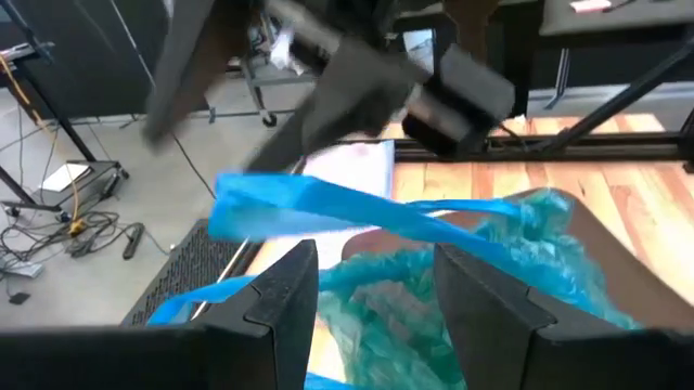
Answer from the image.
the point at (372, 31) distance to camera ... 15 cm
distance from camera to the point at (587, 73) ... 233 cm
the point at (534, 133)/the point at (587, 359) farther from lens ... the point at (534, 133)
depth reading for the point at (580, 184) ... 61 cm
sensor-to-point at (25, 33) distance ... 200 cm
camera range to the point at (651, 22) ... 77 cm
